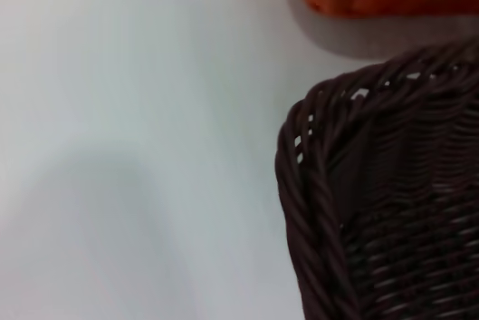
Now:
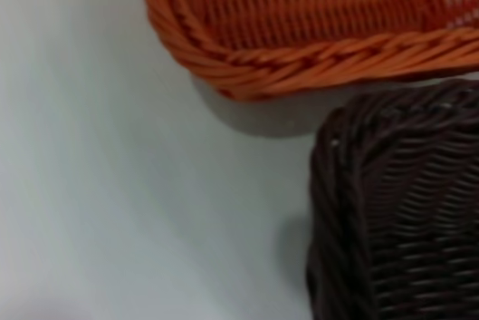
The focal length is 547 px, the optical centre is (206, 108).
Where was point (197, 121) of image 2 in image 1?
[284, 32]
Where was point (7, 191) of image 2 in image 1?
[113, 68]
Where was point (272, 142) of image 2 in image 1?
[352, 60]
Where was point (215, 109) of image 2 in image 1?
[302, 23]
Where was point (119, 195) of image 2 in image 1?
[204, 85]
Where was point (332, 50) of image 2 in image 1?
out of view
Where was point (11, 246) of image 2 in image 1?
[110, 111]
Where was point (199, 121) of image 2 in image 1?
[286, 32]
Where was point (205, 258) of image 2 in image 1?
[272, 151]
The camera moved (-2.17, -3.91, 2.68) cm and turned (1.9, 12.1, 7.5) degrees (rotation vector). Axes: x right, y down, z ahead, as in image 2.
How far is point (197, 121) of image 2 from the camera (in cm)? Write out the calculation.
Match in image 1: (284, 32)
Lens distortion: small
With the camera's turn undone = (284, 32) rotated by (-1.9, -12.1, -7.5) degrees = (159, 49)
Shift in y = 49 - 121 = -72 px
Pixels from centre = 49 - 108 = -59 px
Depth = (focal length * move down - pixels from centre * move ahead) / shift = (547 * (-3.91) - (-59) * 2.68) / (-72) = (-2138.77 - (-158.12)) / (-72) = -1980.65 / (-72) = 27.5 cm
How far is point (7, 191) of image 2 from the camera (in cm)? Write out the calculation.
Match in image 1: (113, 68)
Lens distortion: small
With the camera's turn undone = (113, 68) rotated by (-1.9, -12.1, -7.5) degrees = (-15, 105)
Shift in y = 105 - 191 = -86 px
Pixels from centre = 105 - 108 = -3 px
Depth = (focal length * move down - pixels from centre * move ahead) / shift = (547 * (-3.91) - (-3) * 2.68) / (-86) = (-2138.77 - (-8.04)) / (-86) = -2130.73 / (-86) = 24.8 cm
